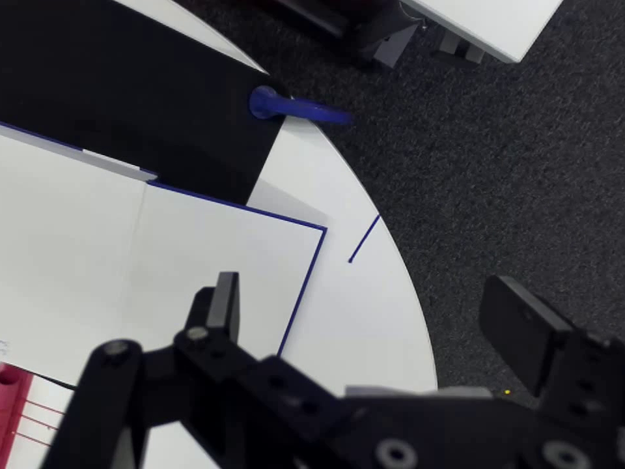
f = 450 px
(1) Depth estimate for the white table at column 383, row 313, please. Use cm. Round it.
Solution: The camera is 48 cm from the white table at column 383, row 313.
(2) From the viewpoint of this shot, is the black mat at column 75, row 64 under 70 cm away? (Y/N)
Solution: Y
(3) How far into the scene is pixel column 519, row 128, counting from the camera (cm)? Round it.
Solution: It's about 114 cm away.
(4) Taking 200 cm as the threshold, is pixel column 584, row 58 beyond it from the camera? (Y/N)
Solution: N
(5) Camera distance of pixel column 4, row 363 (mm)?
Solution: About 512 mm from the camera.
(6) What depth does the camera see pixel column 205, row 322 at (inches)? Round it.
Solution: Somewhere near 5 in.
